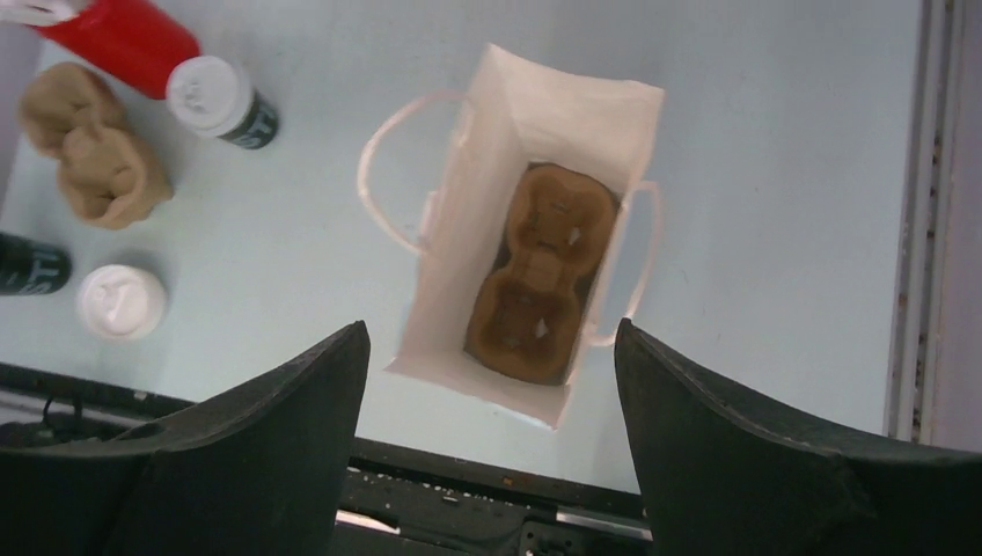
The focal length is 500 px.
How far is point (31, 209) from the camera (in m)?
0.671
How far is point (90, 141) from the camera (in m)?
0.586
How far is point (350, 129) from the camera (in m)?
0.615
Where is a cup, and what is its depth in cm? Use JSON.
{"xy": [121, 301], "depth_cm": 60.1}
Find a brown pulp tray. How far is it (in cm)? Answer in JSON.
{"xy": [543, 272], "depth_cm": 52.5}
